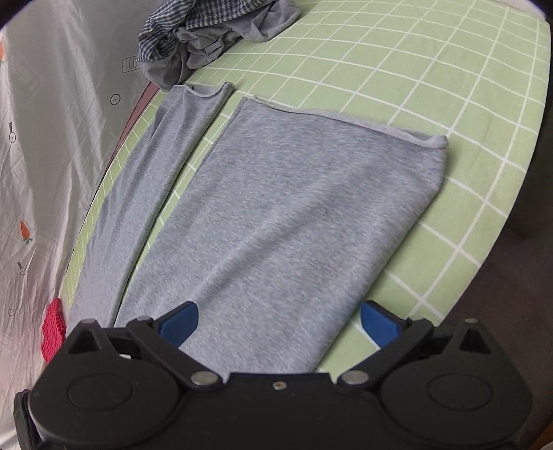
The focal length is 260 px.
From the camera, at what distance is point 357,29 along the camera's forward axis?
21.6 centimetres

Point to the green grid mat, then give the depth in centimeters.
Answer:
(432,69), 15.9 centimeters

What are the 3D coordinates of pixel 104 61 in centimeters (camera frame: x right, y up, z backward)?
(-41.2, 41.2, -37.6)

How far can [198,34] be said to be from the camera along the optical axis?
0.312m

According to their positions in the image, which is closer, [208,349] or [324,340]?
[324,340]

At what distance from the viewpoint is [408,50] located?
175 millimetres

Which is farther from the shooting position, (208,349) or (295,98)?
(295,98)

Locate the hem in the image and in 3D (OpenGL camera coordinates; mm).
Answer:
[345,121], at (51, 97, -190)

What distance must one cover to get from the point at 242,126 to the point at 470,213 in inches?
9.07

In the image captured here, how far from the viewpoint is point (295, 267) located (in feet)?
0.600

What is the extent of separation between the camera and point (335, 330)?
0.154 metres

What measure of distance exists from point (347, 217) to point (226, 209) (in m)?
0.118

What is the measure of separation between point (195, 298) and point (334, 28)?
0.347 m

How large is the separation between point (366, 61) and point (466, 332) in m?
0.242

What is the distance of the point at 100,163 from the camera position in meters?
0.514

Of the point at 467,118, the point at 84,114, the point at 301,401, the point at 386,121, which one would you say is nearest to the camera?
the point at 301,401

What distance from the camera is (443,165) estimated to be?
0.459 feet

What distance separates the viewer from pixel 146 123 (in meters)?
0.451

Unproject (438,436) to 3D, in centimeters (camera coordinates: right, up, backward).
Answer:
(3.0, -3.8, -3.2)
